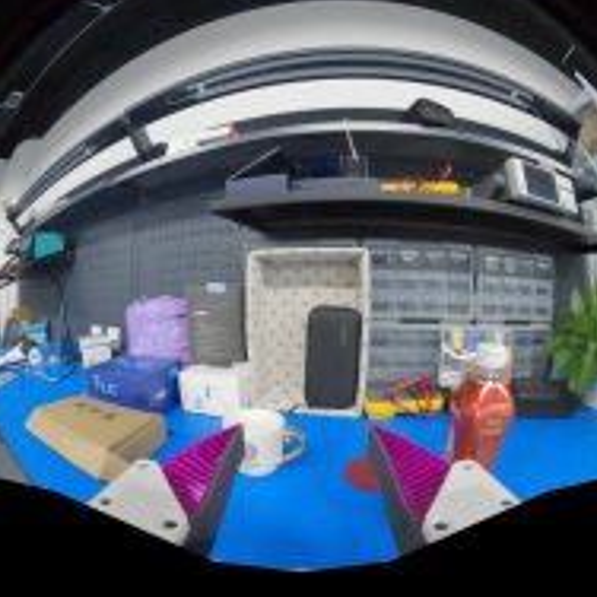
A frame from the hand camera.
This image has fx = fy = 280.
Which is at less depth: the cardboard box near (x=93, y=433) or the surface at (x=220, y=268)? The cardboard box near (x=93, y=433).
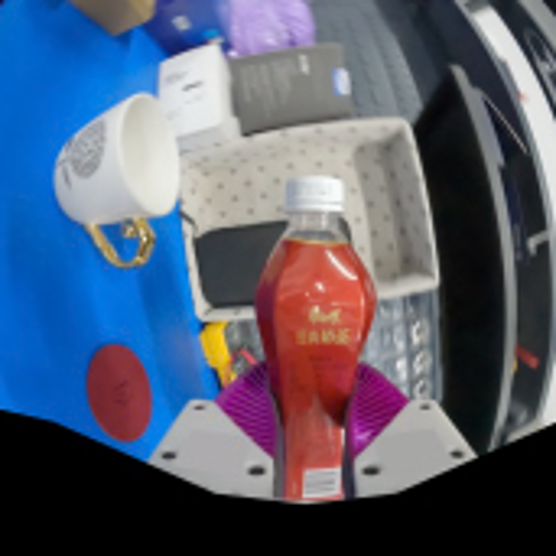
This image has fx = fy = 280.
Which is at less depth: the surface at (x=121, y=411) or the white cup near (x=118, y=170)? The white cup near (x=118, y=170).
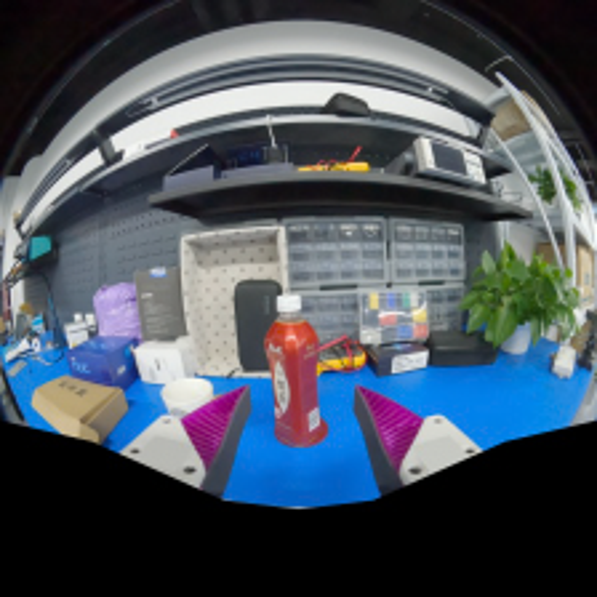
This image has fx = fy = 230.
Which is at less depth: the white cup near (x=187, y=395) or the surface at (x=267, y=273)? The white cup near (x=187, y=395).
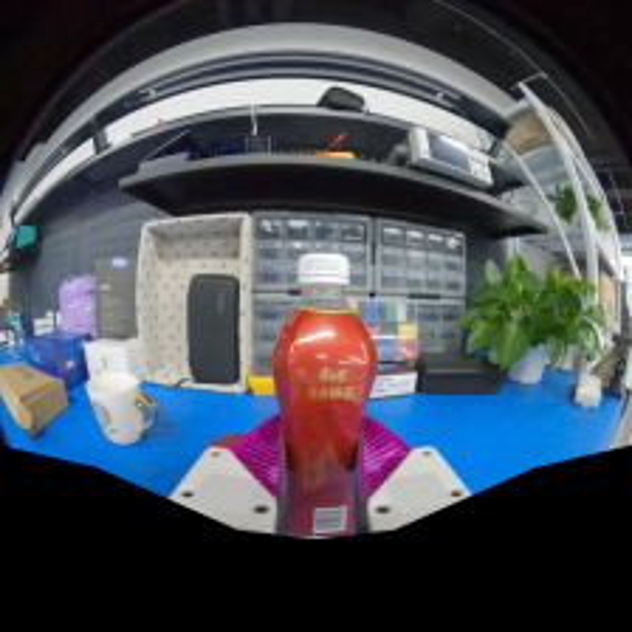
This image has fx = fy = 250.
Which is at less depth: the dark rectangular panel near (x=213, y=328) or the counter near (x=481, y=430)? The counter.
